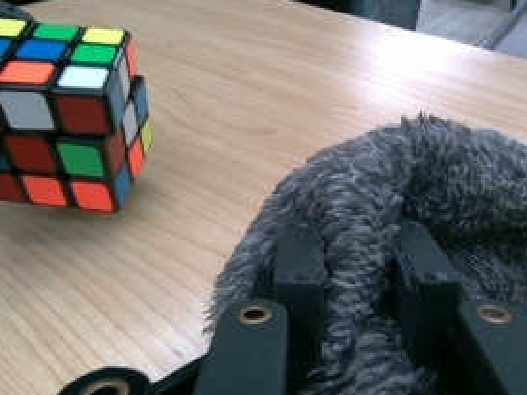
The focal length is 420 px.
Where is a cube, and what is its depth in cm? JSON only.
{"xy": [45, 110], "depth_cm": 14.4}
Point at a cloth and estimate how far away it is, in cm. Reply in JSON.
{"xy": [503, 204], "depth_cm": 11.8}
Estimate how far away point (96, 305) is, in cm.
16.8
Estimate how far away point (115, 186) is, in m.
0.17
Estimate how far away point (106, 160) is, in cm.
16.2
